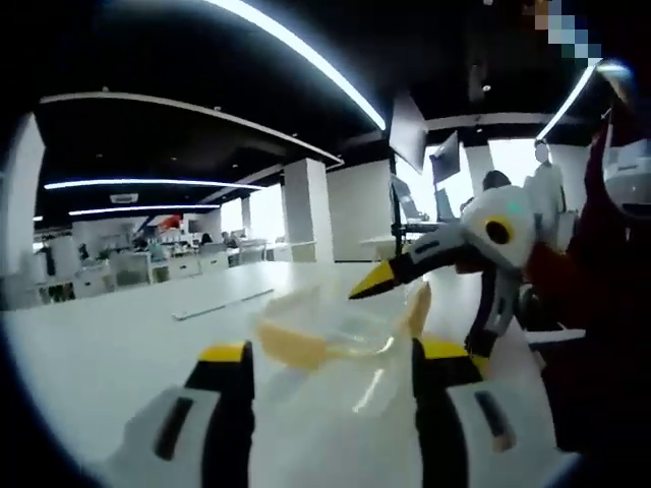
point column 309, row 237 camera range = 4.8 meters
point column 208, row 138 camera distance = 3.1 meters
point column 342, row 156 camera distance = 5.1 meters
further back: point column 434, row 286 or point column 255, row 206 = Point column 255, row 206
